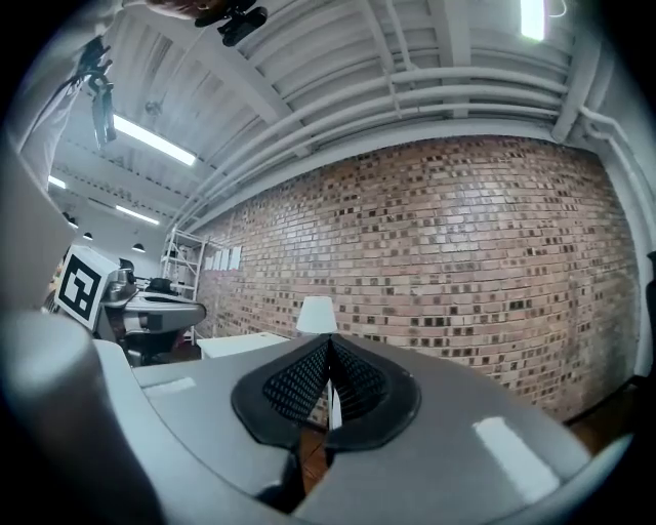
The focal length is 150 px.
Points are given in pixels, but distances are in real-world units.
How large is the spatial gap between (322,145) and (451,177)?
1494 mm

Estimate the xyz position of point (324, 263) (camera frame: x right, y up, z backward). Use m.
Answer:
(-0.045, -0.029, -1.161)

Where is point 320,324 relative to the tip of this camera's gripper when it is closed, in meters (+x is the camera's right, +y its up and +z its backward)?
(-0.042, -0.266, -0.610)

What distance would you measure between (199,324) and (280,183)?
2487mm

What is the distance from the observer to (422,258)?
85.7 centimetres

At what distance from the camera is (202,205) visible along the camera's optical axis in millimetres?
2337

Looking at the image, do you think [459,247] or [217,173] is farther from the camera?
[217,173]

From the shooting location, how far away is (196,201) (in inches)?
95.41

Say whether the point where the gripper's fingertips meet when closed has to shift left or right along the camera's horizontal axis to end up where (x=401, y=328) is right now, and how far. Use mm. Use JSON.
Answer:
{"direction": "right", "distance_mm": 427}

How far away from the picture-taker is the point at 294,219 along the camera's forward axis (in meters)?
1.415

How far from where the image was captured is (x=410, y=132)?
1081 mm

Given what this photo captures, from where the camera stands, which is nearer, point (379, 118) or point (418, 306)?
point (418, 306)

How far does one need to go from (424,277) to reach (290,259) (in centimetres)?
103.6

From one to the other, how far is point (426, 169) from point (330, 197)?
0.809 m

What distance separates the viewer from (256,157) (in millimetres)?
1440

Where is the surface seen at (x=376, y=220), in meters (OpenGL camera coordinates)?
(0.328, 0.270, -1.048)

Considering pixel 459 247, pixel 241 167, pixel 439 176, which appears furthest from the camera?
pixel 241 167

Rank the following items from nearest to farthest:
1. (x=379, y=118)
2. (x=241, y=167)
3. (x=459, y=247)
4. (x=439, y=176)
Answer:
1. (x=459, y=247)
2. (x=439, y=176)
3. (x=379, y=118)
4. (x=241, y=167)

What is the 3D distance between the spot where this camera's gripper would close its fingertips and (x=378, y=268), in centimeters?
92.0

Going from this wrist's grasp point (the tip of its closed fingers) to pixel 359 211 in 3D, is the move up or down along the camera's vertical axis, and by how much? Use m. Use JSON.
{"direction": "up", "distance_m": 0.412}

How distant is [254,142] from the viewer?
1267mm

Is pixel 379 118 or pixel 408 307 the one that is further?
pixel 379 118

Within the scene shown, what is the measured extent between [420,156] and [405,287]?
1.043 meters

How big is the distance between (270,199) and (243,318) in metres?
1.381

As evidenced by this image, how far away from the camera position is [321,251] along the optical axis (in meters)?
1.194

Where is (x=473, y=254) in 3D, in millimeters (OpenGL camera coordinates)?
(845, 26, -721)

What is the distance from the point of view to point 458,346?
25.50 inches
